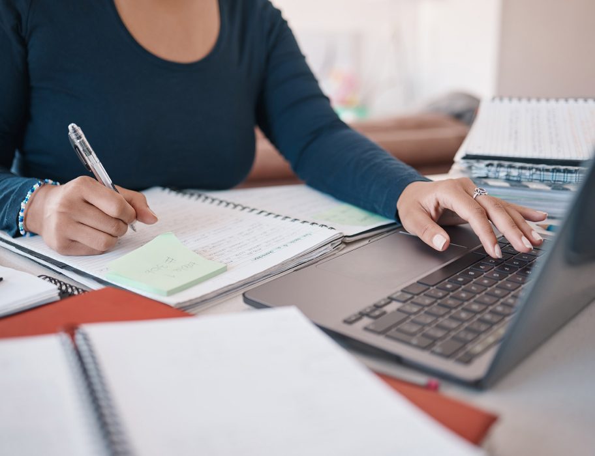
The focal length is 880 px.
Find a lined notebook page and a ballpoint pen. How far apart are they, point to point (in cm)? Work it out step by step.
Lined notebook page: at (207, 240), depth: about 86.3 cm
Ballpoint pen: at (91, 159), depth: about 86.2 cm
Difference across the image: about 13.8 cm
Depth difference = 86.3 - 86.2 = 0.1 cm
Total distance = sqrt(difference across the image^2 + depth difference^2) = sqrt(13.8^2 + 0.1^2) = 13.8 cm
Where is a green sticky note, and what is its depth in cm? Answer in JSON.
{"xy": [162, 266], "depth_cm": 77.8}
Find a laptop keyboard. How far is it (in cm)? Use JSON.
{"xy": [455, 304], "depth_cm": 69.4}
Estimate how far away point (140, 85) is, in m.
1.075
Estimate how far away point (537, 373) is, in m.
0.638
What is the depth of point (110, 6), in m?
1.045
